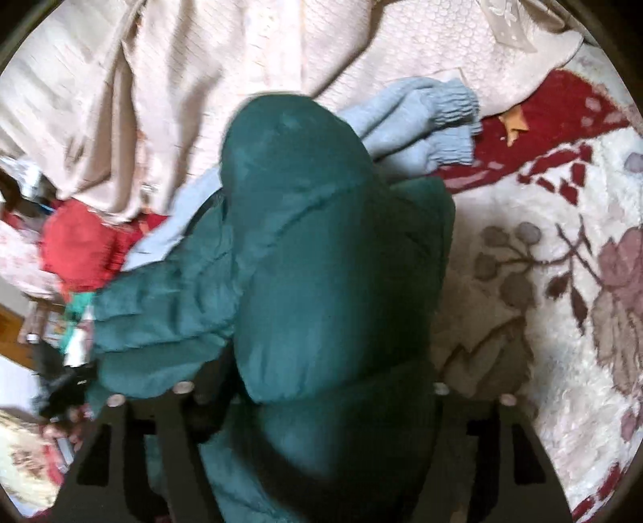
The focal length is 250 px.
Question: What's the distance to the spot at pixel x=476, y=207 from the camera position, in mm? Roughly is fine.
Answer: 176 millimetres

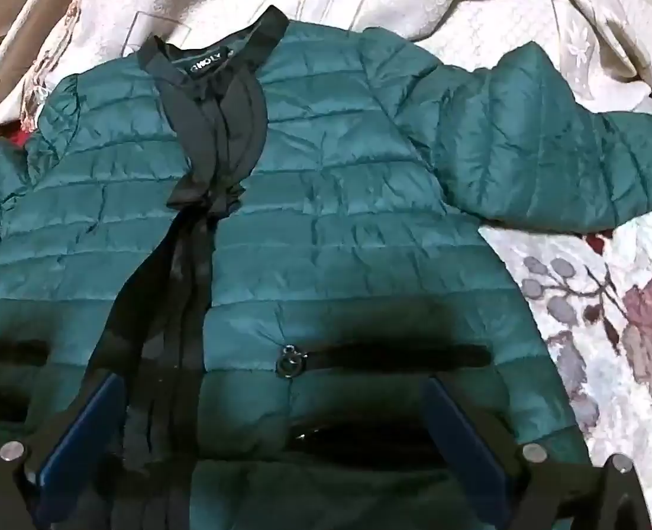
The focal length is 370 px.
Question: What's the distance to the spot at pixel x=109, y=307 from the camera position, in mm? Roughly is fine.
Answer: 200 millimetres

